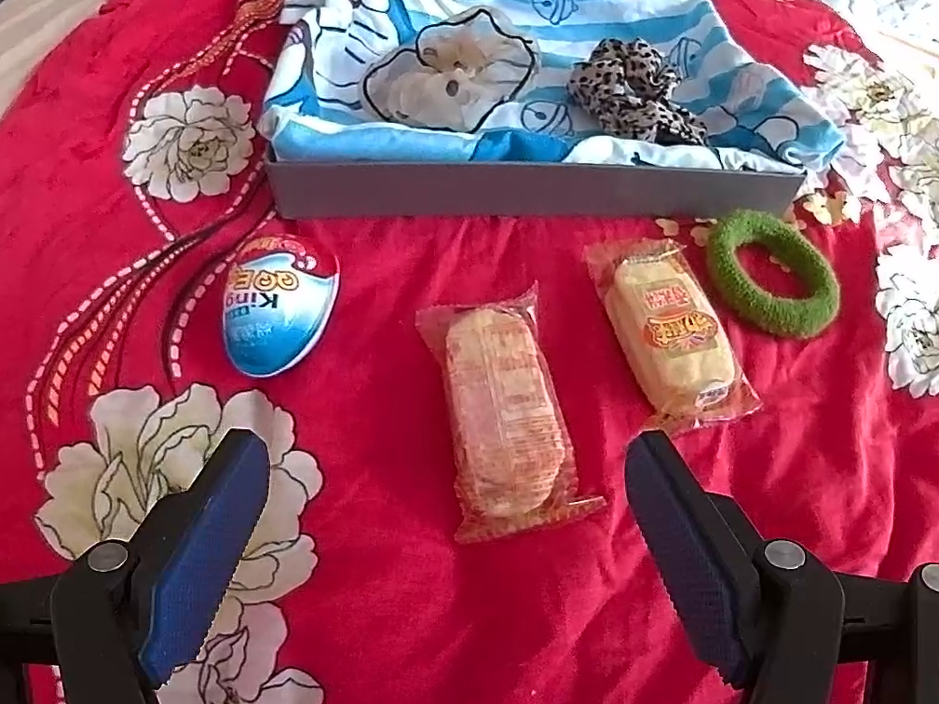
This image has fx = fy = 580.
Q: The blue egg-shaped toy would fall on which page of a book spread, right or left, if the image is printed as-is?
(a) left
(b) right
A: (a)
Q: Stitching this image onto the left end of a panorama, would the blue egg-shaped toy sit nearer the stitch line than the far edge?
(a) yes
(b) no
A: (b)
